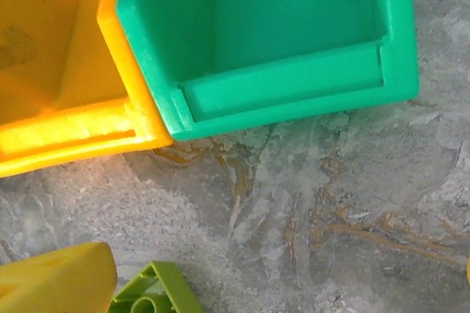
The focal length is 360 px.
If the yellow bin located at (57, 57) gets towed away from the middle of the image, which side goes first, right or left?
Left
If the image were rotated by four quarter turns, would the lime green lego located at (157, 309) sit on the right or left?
Left
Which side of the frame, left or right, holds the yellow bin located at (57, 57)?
Left
